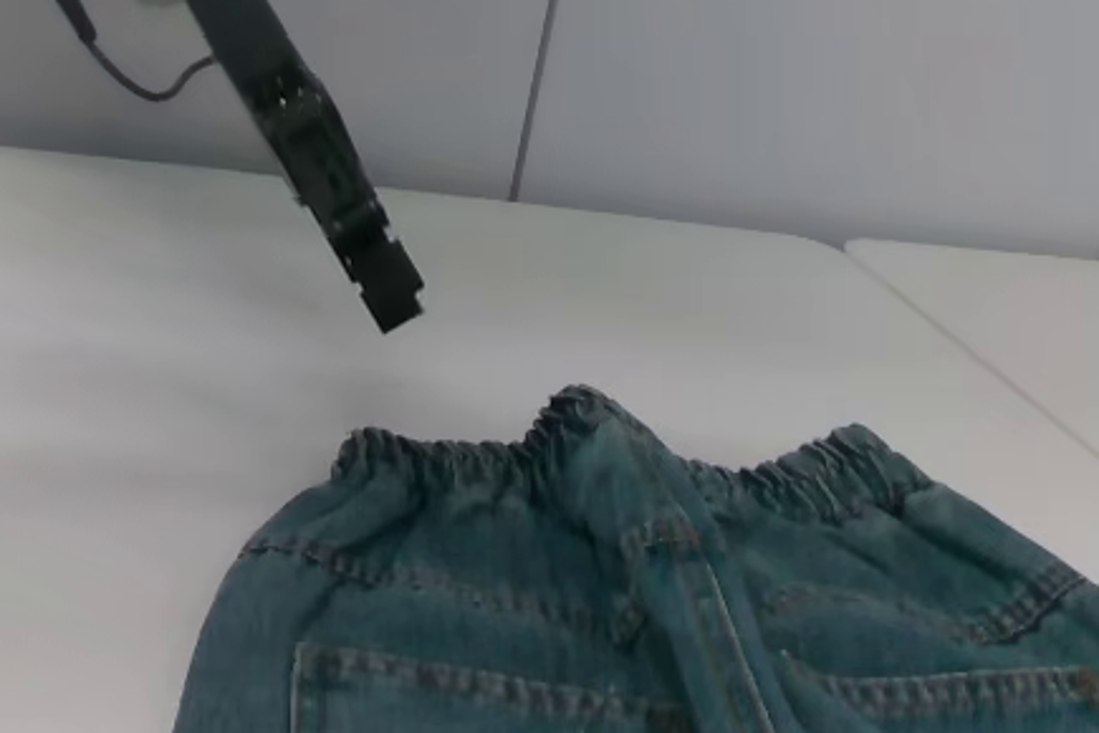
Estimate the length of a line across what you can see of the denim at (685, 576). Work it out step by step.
Real span ≈ 29.5 cm
Edge pixels: (228, 576), (1080, 576)
Span in the image = 1080 - 228 = 852 px
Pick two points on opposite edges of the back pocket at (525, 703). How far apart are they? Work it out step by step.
Real span ≈ 10.8 cm
Edge pixels: (294, 703), (658, 703)
Span in the image = 658 - 294 = 364 px
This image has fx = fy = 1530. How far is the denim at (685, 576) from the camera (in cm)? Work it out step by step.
Depth = focal length * real span / span in the image = 1530 * 29.5 / 852 = 53.0 cm
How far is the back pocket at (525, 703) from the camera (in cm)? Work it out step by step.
Depth = focal length * real span / span in the image = 1530 * 10.8 / 364 = 45.4 cm
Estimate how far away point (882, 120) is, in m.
0.92
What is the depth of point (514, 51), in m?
0.88
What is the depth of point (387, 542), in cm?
51.2
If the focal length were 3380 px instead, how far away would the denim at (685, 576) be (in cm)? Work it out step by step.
Depth = focal length * real span / span in the image = 3380 * 29.5 / 852 = 117.0 cm
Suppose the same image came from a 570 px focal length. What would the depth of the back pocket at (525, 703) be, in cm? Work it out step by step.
Depth = focal length * real span / span in the image = 570 * 10.8 / 364 = 16.9 cm
